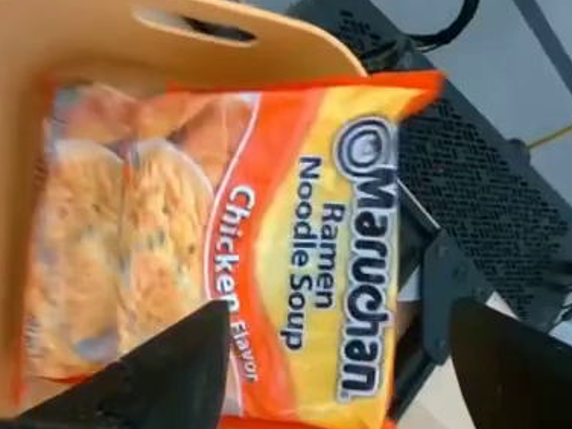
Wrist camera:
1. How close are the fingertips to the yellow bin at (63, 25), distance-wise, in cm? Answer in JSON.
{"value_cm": 13.8}
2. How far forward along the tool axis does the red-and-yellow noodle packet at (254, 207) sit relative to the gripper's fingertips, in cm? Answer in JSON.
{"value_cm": 6.4}
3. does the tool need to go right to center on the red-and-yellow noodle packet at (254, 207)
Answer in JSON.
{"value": false}
